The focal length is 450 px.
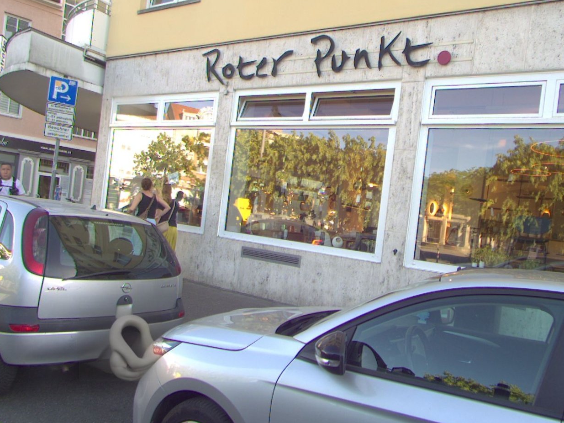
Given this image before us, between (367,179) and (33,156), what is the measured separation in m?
20.3

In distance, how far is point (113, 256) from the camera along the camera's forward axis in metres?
4.03

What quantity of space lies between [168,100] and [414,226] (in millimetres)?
5821

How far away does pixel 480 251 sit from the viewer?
11.0 meters

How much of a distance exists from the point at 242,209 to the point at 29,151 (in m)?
21.2

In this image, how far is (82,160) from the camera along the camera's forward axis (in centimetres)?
2689

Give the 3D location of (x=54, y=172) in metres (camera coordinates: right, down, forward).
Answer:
(-12.51, -2.06, 26.44)

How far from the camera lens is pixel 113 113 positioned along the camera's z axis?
34.7ft

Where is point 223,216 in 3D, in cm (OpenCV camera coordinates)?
(-105, 10, 840)

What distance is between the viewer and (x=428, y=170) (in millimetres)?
6520

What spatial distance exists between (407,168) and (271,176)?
1408 centimetres

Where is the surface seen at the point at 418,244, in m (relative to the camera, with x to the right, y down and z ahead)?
(1.97, 0.45, 6.32)

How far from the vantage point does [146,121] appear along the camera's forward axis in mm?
9793

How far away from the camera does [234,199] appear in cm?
863

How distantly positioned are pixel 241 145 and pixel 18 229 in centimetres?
541

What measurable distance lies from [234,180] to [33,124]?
21.5 m

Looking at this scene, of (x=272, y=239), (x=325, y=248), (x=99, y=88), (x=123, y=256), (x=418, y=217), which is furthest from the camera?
(x=99, y=88)

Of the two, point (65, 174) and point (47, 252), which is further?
point (65, 174)

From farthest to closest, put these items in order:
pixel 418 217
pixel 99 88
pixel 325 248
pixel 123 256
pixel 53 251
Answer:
pixel 99 88 → pixel 325 248 → pixel 418 217 → pixel 123 256 → pixel 53 251

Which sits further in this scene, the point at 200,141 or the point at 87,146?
the point at 87,146

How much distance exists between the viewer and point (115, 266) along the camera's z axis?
3.75 meters

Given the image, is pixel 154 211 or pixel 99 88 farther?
pixel 99 88

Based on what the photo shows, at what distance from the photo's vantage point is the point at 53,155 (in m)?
26.2
